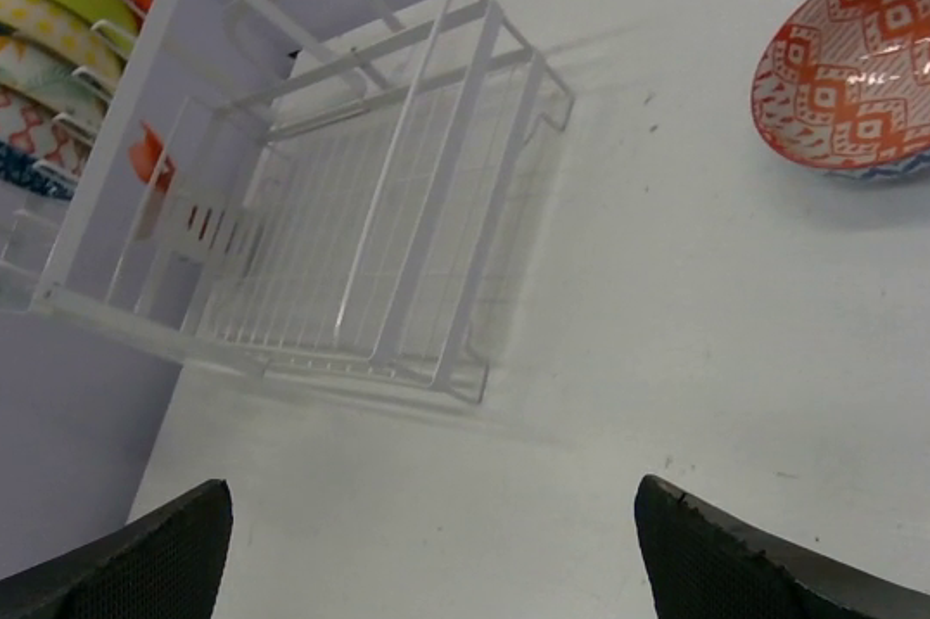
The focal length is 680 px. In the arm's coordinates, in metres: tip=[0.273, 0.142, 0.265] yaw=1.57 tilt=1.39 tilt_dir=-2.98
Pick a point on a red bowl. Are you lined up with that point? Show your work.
Red bowl: at (868, 71)
Where the gripper would land if it went straight down: (795, 604)
Error right in the picture ≈ 0.101 m
Error up in the picture ≈ 0.260 m
Picture right, in the arm's axes = (cos(yaw), sin(yaw)) = (cos(1.57), sin(1.57)) = (0.001, 1.000)
Picture up, in the arm's axes = (-sin(yaw), cos(yaw)) = (-1.000, 0.001)
Move = error right * picture right + error up * picture up = 0.101 * (0.001, 1.000) + 0.260 * (-1.000, 0.001) = (-0.260, 0.101) m
Goal = tip + move = (0.273, 0.142) + (-0.260, 0.101) = (0.013, 0.243) m
Distance to move = sqrt((-0.260)^2 + 0.101^2) = 0.279 m
Lined up (within 0.02 m)? 0.279 >= 0.02, so no
